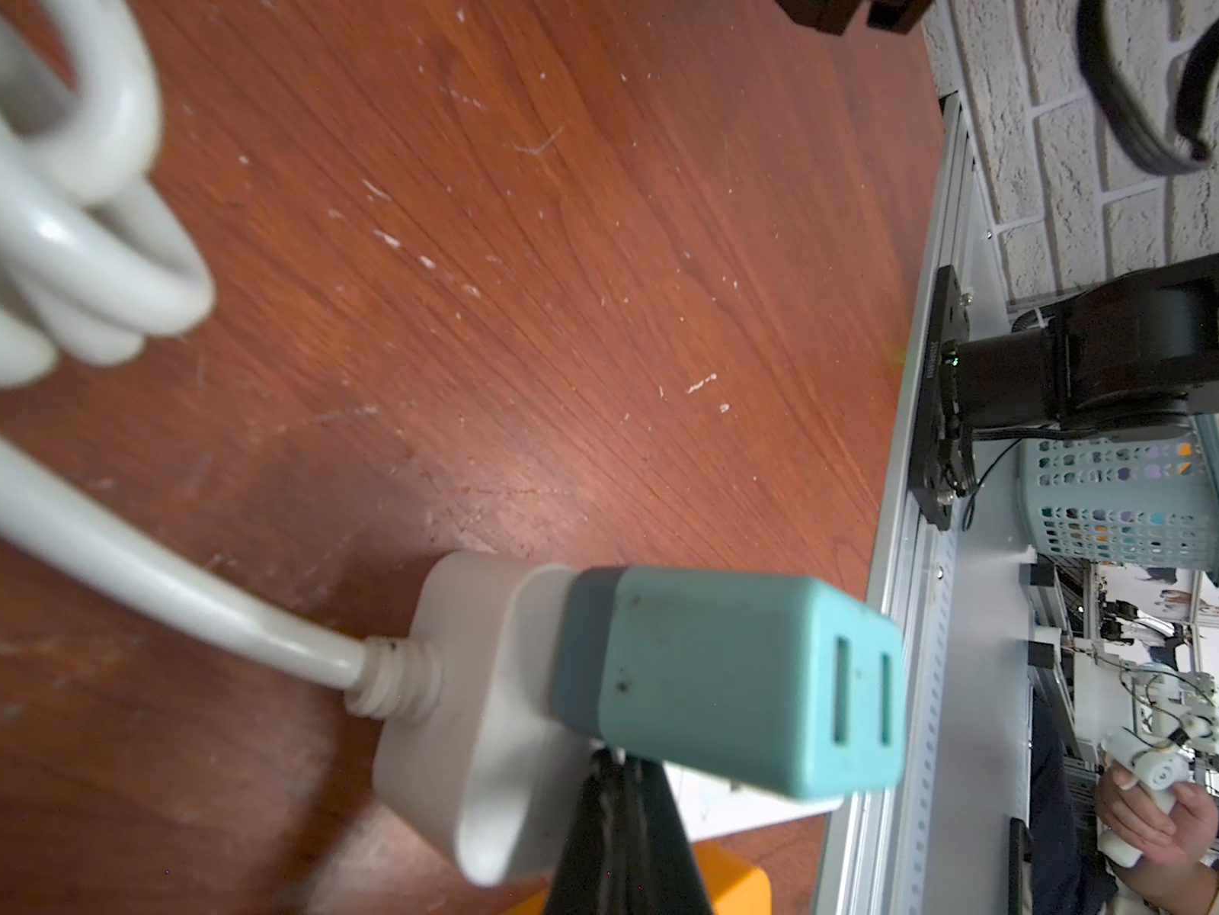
What does the teal plug near (722, 681) measure lengthwise, in meters? Answer in a sentence.
In the real world, the longest dimension of the teal plug near (722, 681) is about 0.055 metres.
Say the depth of the teal plug near (722, 681). (Unit: meters) Answer in a sentence.
The image puts the teal plug near (722, 681) at a depth of 0.067 metres.
How far from the white power strip near (476, 714) is the teal plug near (722, 681), in meters? Answer in a sentence.
The distance separating the teal plug near (722, 681) and the white power strip near (476, 714) is roughly 0.040 metres.
distance from camera to the white power strip near (476, 714), in meters? Answer in a sentence.
The white power strip near (476, 714) is at a depth of 0.081 metres.
